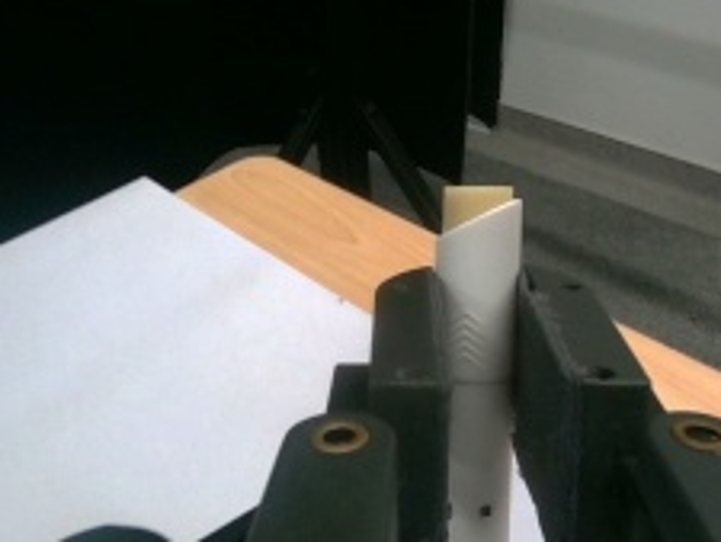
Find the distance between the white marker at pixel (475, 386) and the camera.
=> Approximately 94 millimeters.
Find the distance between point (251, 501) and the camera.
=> Approximately 292 millimeters.
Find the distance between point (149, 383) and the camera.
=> Approximately 349 millimeters.
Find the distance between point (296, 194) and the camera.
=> Approximately 513 millimeters.
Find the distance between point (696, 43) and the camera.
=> Approximately 1419 millimeters.
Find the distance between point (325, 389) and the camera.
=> Approximately 337 millimeters.
